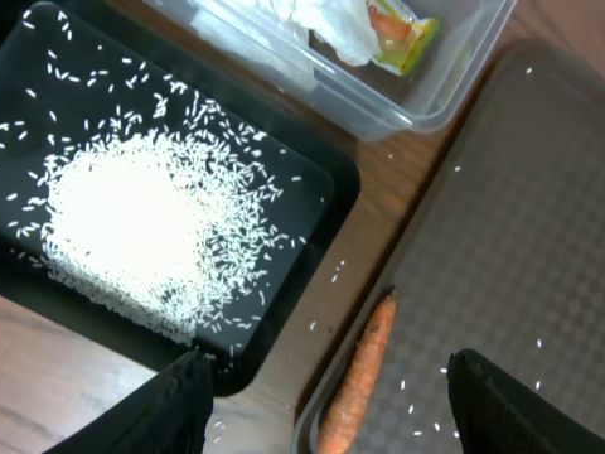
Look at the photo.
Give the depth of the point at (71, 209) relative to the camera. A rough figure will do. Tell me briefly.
Depth: 29 cm.

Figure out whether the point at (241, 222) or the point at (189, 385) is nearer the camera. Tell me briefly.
The nearer one is the point at (189, 385).

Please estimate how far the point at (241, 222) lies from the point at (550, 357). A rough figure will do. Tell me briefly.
approx 29 cm

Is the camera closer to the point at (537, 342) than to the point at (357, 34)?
No.

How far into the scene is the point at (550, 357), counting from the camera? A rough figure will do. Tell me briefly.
Looks like 34 cm.

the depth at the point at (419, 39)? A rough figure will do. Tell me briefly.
Roughly 31 cm.

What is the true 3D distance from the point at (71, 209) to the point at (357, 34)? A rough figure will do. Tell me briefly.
24 cm

